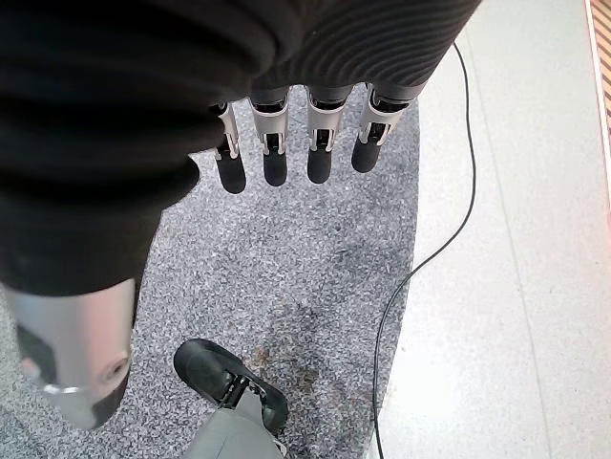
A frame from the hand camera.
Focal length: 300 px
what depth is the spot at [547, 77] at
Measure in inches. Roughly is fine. I'd estimate 32 inches.
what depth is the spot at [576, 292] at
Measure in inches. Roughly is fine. I'd estimate 24 inches.
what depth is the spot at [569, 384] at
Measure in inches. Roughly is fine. I'd estimate 21 inches.
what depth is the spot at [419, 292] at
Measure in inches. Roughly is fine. I'd estimate 23 inches.
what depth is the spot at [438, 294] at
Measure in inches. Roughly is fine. I'd estimate 23 inches.
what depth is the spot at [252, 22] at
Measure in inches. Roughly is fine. I'd estimate 2 inches.
